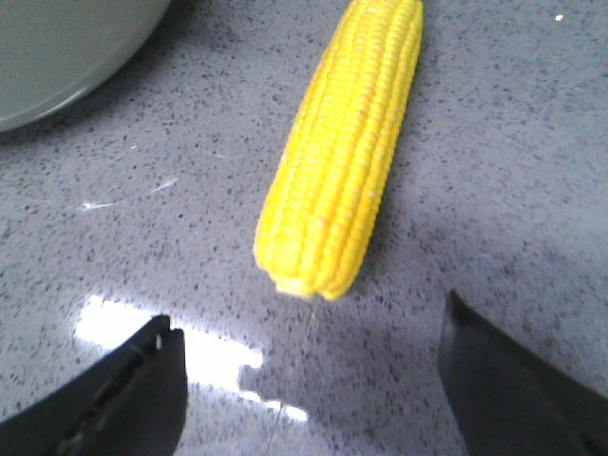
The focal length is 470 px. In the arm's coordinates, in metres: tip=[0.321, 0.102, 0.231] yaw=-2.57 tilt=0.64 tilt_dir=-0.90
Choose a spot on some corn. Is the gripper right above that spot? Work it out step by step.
Corn: at (342, 153)
Spot straight below the gripper: (330, 348)
Offset right in the image ≈ 0.010 m
Offset up in the image ≈ 0.080 m
Image right, in the arm's axes = (cos(yaw), sin(yaw)) = (cos(-2.57), sin(-2.57)) = (-0.841, -0.541)
Image up, in the arm's axes = (-sin(yaw), cos(yaw)) = (0.541, -0.841)
Move = offset right · image right + offset up · image up = 0.010 · (-0.841, -0.541) + 0.080 · (0.541, -0.841) = (0.035, -0.073) m
Target = tip + move = (0.321, 0.102) + (0.035, -0.073) = (0.356, 0.029) m
Length of the move = √(0.035² + (-0.073)²) = 0.081 m
Lined up (within 0.02 m)? 0.081 ≥ 0.02, so no
